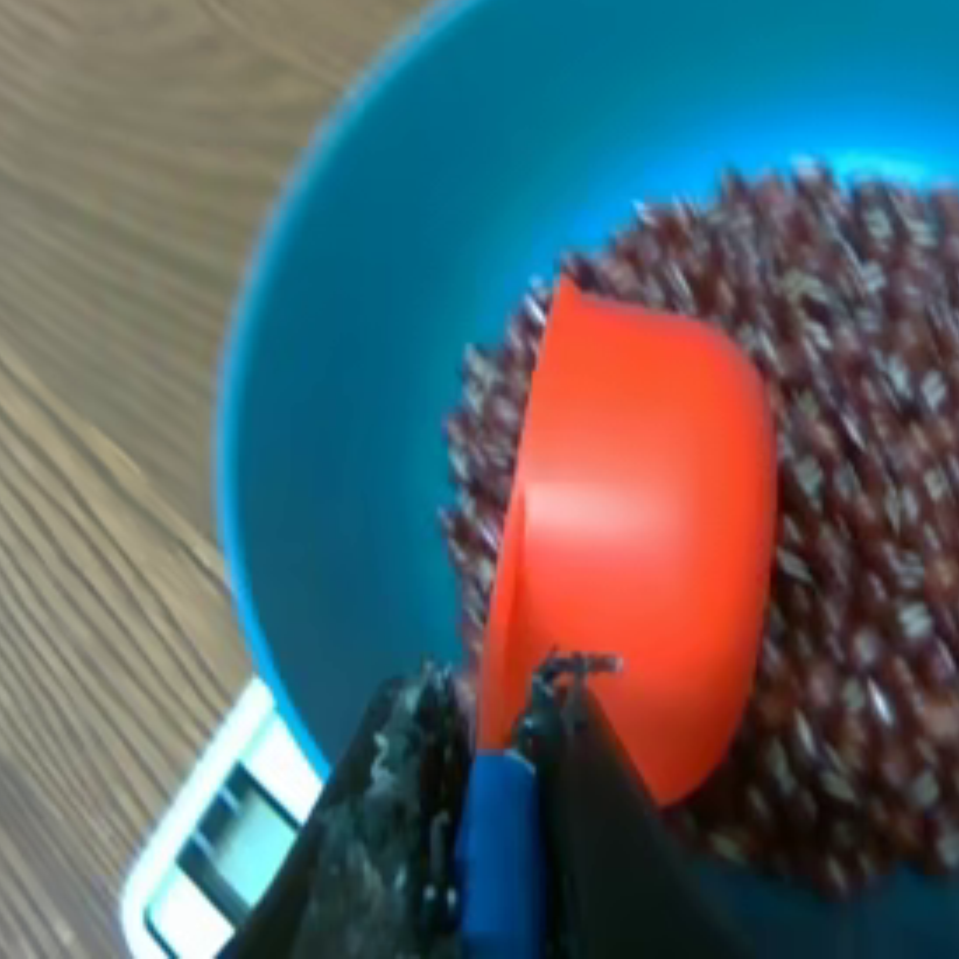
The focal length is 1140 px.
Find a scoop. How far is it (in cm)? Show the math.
Pixel: (638, 533)
Edge pixels: (504, 522), (769, 571)
Span in pixels = √((769 − 504)² + (571 − 522)²) = 269 px
Real span ≈ 2.9 cm
Depth = focal length × real span / span in pixels = 1140 × 2.9 / 269 = 12.3 cm
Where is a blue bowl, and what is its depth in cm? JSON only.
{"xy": [957, 12], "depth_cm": 19.3}
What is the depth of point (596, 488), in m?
0.116
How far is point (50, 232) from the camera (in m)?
0.359
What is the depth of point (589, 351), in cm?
12.6
